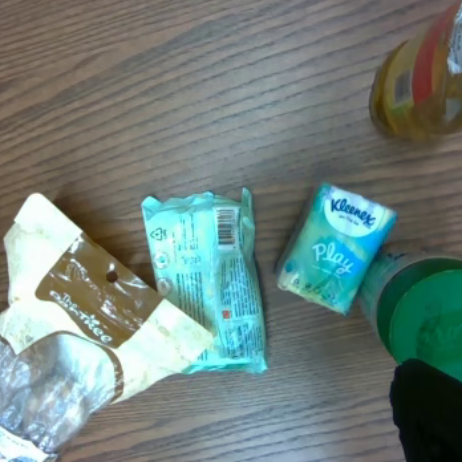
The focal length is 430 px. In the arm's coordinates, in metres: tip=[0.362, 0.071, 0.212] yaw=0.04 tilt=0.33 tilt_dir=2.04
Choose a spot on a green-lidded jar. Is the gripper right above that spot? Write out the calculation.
Green-lidded jar: pixel (446, 315)
Spot straight below the gripper: (230, 236)
Offset right in the image ~ 0.111 m
Offset up in the image ~ -0.026 m
Image right, in the arm's axes = (cos(yaw), sin(yaw)) = (cos(0.04), sin(0.04)) = (0.999, 0.040)
Image up, in the arm's axes = (-sin(yaw), cos(yaw)) = (-0.040, 0.999)
Move = offset right * image right + offset up * image up = 0.111 * (0.999, 0.040) + (-0.026) * (-0.040, 0.999) = (0.112, -0.022) m
New position = tip + move = (0.362, 0.071) + (0.112, -0.022) = (0.474, 0.049) m
Length of the move = sqrt(0.112**2 + (-0.022)**2) = 0.114 m
Lined up (within 0.02 m)? 0.114 >= 0.02, so no
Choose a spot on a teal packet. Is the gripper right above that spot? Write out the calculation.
Teal packet: pixel (201, 229)
Spot straight below the gripper: (230, 236)
Offset right in the image ~ -0.020 m
Offset up in the image ~ 0.004 m
Image right, in the arm's axes = (cos(yaw), sin(yaw)) = (cos(0.04), sin(0.04)) = (0.999, 0.040)
Image up, in the arm's axes = (-sin(yaw), cos(yaw)) = (-0.040, 0.999)
Move = offset right * image right + offset up * image up = -0.020 * (0.999, 0.040) + 0.004 * (-0.040, 0.999) = (-0.020, 0.003) m
New position = tip + move = (0.362, 0.071) + (-0.020, 0.003) = (0.342, 0.074) m
Length of the move = sqrt((-0.020)**2 + 0.003**2) = 0.02022 m
Lined up (within 0.02 m)? 0.02022 >= 0.02, so no
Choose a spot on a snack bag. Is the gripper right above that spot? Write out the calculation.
Snack bag: pixel (89, 337)
Spot straight below the gripper: (230, 236)
Offset right in the image ~ -0.097 m
Offset up in the image ~ -0.074 m
Image right, in the arm's axes = (cos(yaw), sin(yaw)) = (cos(0.04), sin(0.04)) = (0.999, 0.040)
Image up, in the arm's axes = (-sin(yaw), cos(yaw)) = (-0.040, 0.999)
Move = offset right * image right + offset up * image up = -0.097 * (0.999, 0.040) + (-0.074) * (-0.040, 0.999) = (-0.094, -0.078) m
New position = tip + move = (0.362, 0.071) + (-0.094, -0.078) = (0.268, -0.007) m
Length of the move = sqrt((-0.094)**2 + (-0.078)**2) = 0.122 m
Lined up (within 0.02 m)? 0.122 >= 0.02, so no
